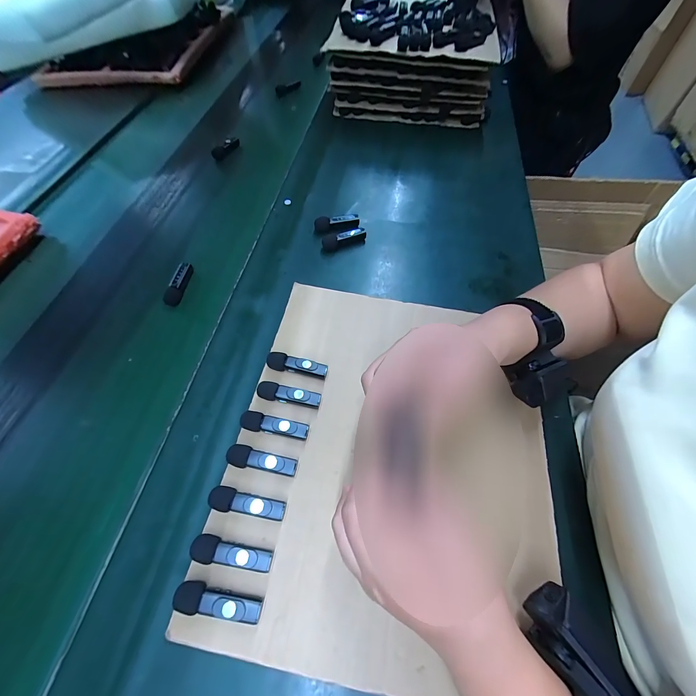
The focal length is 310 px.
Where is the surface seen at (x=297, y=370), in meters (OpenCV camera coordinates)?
(-0.053, 0.024, 0.329)

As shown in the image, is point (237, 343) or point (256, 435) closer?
point (256, 435)

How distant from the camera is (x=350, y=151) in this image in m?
0.599

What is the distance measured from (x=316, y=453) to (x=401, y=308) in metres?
0.202

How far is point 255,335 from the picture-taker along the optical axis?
1.197 ft

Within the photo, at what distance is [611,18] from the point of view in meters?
0.549

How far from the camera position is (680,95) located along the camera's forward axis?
1.547m

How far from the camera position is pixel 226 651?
225 mm

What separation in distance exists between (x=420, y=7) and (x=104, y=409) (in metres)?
0.824

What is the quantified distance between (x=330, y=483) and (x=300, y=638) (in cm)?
10.8

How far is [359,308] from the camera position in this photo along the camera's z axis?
38.8 cm

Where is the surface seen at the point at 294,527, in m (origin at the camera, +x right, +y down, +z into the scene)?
(-0.046, 0.154, 0.265)

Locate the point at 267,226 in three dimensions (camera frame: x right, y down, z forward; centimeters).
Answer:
(-12.0, -18.1, 46.0)

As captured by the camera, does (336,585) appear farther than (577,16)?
No

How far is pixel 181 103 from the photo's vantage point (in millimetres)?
761

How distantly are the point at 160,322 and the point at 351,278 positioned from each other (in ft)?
0.837

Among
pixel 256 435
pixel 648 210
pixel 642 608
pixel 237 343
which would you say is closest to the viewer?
pixel 642 608

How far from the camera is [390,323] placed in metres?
0.383

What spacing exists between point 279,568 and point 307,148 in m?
0.629

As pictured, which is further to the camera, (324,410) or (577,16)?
(577,16)

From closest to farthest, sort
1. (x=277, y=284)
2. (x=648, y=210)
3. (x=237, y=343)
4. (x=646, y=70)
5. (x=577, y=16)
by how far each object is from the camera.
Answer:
(x=237, y=343) < (x=277, y=284) < (x=577, y=16) < (x=648, y=210) < (x=646, y=70)

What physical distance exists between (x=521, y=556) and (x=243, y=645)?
232mm

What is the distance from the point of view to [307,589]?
24.4 cm
